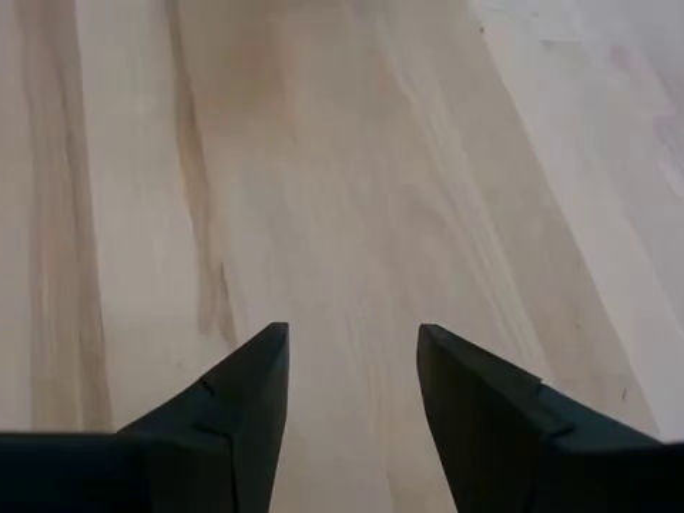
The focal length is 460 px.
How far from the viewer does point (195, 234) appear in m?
0.190

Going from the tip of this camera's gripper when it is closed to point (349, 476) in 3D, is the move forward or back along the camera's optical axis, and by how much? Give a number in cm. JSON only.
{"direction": "forward", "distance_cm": 6.4}

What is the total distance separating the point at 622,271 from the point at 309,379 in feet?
0.615

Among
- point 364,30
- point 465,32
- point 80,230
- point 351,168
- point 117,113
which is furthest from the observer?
point 465,32

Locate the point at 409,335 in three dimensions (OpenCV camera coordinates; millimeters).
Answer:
(29, 35, 204)

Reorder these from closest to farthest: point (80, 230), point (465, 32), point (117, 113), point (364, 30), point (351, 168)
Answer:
1. point (80, 230)
2. point (117, 113)
3. point (351, 168)
4. point (364, 30)
5. point (465, 32)

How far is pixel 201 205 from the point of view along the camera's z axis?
0.643 feet

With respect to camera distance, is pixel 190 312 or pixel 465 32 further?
pixel 465 32

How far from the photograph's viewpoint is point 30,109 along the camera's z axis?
18.7cm

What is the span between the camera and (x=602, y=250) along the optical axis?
26.1 centimetres

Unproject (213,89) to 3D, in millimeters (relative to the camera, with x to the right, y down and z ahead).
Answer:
(-63, -81, 220)

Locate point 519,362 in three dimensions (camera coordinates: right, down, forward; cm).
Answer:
(8.1, 4.9, 21.7)

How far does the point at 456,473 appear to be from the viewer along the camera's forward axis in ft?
0.280

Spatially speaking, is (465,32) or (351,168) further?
(465,32)

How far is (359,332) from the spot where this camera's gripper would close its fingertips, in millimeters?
89

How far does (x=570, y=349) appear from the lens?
229 mm

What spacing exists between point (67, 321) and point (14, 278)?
0.025m

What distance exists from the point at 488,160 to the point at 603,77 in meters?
0.136

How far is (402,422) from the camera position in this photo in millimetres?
188

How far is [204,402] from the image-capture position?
64 millimetres

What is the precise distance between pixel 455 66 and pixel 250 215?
0.166m

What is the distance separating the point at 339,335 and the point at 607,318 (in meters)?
0.146

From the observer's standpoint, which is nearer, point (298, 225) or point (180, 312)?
point (180, 312)

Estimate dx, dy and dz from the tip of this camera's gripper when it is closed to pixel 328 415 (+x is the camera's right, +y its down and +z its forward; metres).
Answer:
(-0.009, 0.043, 0.070)

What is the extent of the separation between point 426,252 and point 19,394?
0.175 m

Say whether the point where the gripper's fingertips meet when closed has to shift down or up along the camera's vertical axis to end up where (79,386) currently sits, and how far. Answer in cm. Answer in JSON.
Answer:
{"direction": "down", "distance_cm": 2.7}

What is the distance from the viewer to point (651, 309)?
0.257 meters
